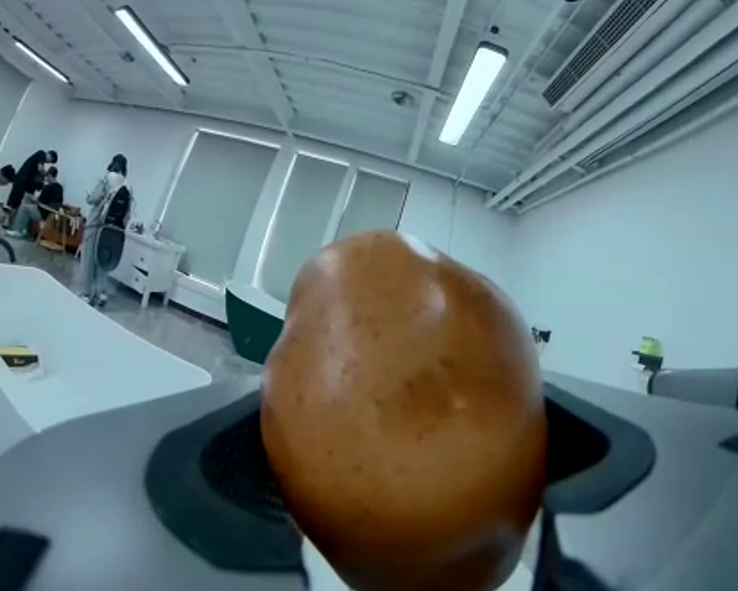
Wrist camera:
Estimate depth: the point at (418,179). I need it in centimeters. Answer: 324 centimeters
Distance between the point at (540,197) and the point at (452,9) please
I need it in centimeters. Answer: 235 centimeters
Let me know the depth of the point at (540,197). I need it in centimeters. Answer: 260 centimeters
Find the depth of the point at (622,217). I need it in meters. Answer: 1.42 meters
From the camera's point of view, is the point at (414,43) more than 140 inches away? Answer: no
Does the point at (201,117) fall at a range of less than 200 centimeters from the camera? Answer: no
